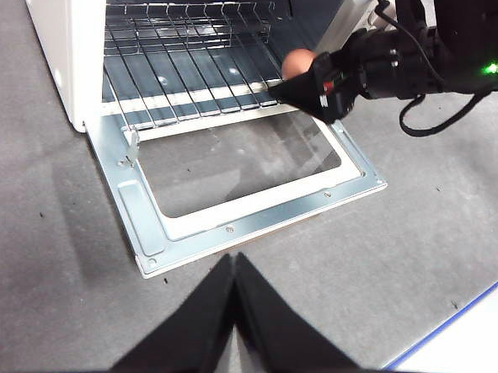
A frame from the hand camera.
### What's the forward offset of the egg at (298,61) from the fingertips along the tool axis? (in millimeters) Roughly is fine. Tell me briefly.
339 millimeters along the approach axis.

### Which way is the egg at (298,61) from the fingertips, left or right, and how far? (in millimeters) Roughly is fine. Tell me briefly.
70 millimeters to the right, more or less.

